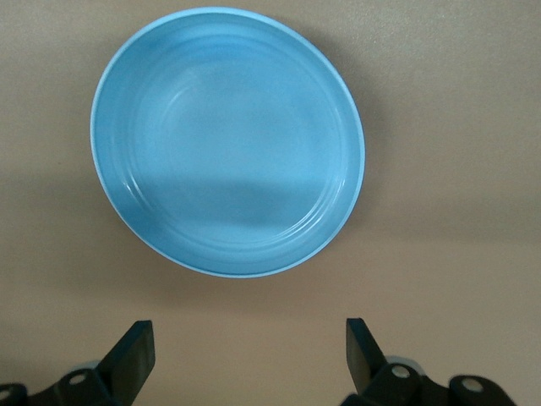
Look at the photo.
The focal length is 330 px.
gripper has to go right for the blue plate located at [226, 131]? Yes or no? no
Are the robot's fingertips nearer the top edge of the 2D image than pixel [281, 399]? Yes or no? yes
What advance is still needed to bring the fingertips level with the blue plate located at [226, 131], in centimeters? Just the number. 9.3
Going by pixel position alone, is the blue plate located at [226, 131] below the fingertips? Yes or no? no
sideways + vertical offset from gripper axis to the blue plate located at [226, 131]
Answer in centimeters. left: 2.3 and up: 10.4
